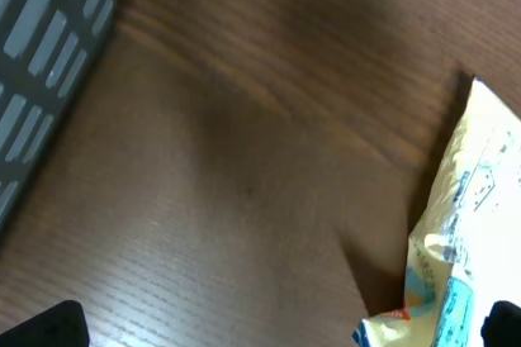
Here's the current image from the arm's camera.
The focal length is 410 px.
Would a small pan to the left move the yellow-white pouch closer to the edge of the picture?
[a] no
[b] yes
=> [b]
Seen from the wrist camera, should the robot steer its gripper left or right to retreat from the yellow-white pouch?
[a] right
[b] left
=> [b]
